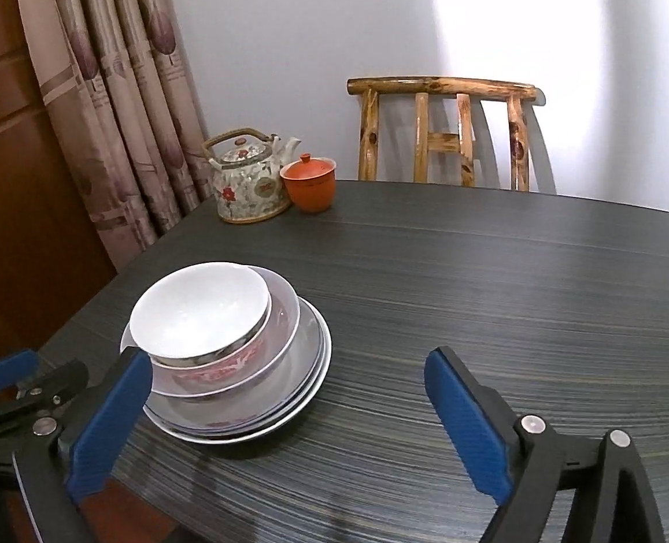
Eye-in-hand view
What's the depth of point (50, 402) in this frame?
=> 12.0 cm.
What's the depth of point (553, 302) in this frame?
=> 34.1 cm.
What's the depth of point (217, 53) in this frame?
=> 78.4 cm.
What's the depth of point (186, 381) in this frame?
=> 22.1 cm.
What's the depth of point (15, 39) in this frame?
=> 47.6 cm.
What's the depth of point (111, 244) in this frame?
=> 86.7 cm.
